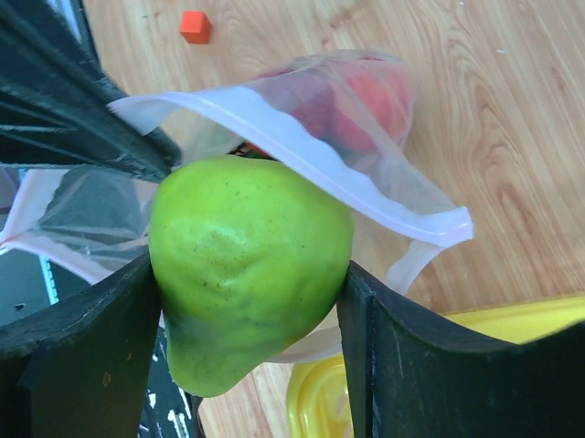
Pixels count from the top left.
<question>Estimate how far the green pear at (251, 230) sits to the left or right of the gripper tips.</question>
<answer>Right: 0.2 cm.</answer>
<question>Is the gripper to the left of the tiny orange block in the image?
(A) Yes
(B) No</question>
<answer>B</answer>
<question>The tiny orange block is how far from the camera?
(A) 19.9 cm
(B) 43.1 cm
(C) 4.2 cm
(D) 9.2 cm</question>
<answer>B</answer>
